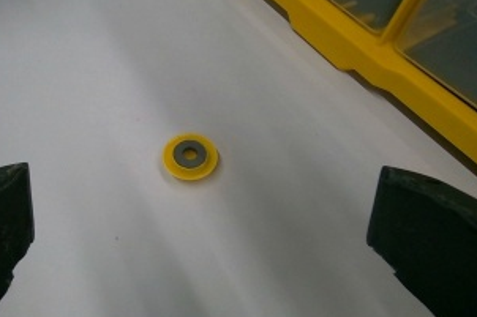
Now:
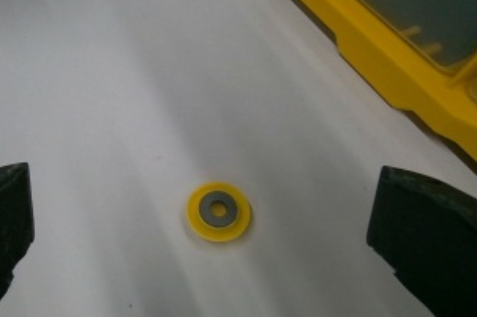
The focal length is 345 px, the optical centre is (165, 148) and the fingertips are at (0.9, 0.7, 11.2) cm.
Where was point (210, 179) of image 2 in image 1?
[183, 131]
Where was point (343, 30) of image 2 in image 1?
[295, 9]
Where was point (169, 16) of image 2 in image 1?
[143, 7]
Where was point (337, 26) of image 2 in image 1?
[289, 5]
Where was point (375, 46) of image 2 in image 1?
[320, 19]
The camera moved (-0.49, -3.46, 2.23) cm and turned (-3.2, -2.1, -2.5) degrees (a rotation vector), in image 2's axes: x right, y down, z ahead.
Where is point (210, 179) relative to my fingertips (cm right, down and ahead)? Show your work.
In image 1: (183, 131)
Lens distortion: small
Corrected for the turn = (183, 131) rotated by (3.2, 2.1, 2.5) degrees = (197, 113)
Parallax in y = 113 - 179 = -66 px
Pixels from centre = 113 - 148 = -35 px
Depth = (focal length * move down - pixels from centre * move ahead) / parallax = (345 * (-3.46) - (-35) * 2.23) / (-66) = (-1193.7 - (-78.05)) / (-66) = -1115.65 / (-66) = 16.9 cm
Right of the camera = (x - centre x) * depth / focal length = (210 - 165) * 16.9 / 345 = 2.2 cm
Down from the camera = (y - centre y) * depth / focal length = (179 - 148) * 16.9 / 345 = 1.5 cm
From the fingertips = (right, down, depth) - fingertips = (2.2, 1.5, 16.9) - (0.9, 0.7, 11.2) = (1.3, 0.8, 5.7) cm
Between the fingers? no
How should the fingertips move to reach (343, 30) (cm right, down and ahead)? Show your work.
In image 1: (295, 9)
Lens distortion: small
Corrected for the turn = (295, 9) rotated by (3.2, 2.1, 2.5) degrees = (320, -10)
Parallax in y = -10 - 30 = -40 px
Pixels from centre = -10 - 148 = -158 px
Depth = (focal length * move down - pixels from centre * move ahead) / parallax = (345 * (-3.46) - (-158) * 2.23) / (-40) = (-1193.7 - (-352.34)) / (-40) = -841.36 / (-40) = 21.0 cm
Right of the camera = (x - centre x) * depth / focal length = (343 - 165) * 21.0 / 345 = 10.8 cm
Down from the camera = (y - centre y) * depth / focal length = (30 - 148) * 21.0 / 345 = -7.2 cm
From the fingertips = (right, down, depth) - fingertips = (10.8, -7.2, 21.0) - (0.9, 0.7, 11.2) = (9.9, -7.9, 9.8) cm
Between the fingers? no
